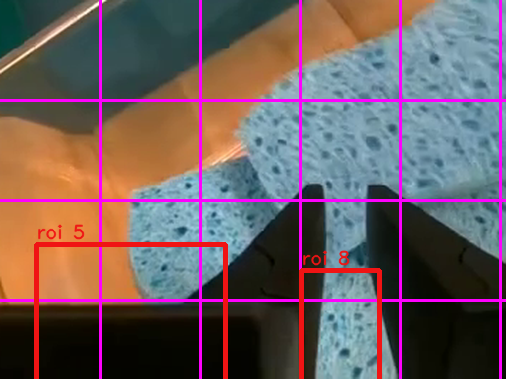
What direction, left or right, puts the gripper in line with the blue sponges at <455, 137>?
right
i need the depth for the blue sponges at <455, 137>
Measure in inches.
5.8 inches
